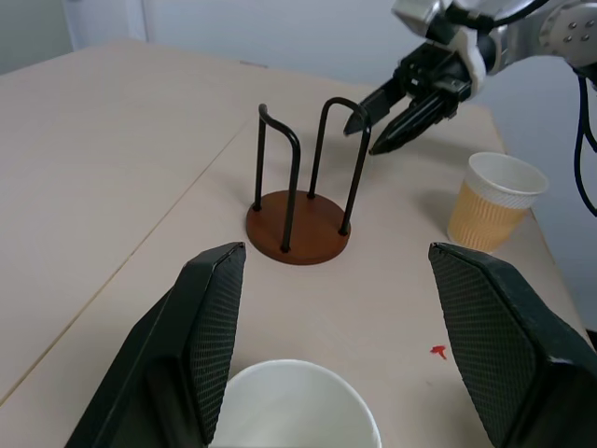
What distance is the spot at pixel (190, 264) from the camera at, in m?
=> 0.079 meters.
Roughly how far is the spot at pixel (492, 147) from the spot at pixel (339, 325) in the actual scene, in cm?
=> 41.1 centimeters.
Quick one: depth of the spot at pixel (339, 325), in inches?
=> 11.4 inches.
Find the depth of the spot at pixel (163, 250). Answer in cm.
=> 32.6 centimeters.
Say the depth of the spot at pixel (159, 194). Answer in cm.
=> 38.1 centimeters.
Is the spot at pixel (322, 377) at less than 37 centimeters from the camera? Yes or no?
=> Yes.
